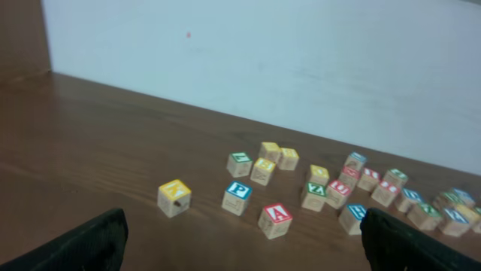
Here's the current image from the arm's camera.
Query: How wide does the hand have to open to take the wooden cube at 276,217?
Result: 4.1 centimeters
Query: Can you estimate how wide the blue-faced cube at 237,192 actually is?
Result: 3.4 centimeters
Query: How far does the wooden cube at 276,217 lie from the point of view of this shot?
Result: 30.5 centimeters
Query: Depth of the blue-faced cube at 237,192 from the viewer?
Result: 33.1 centimeters
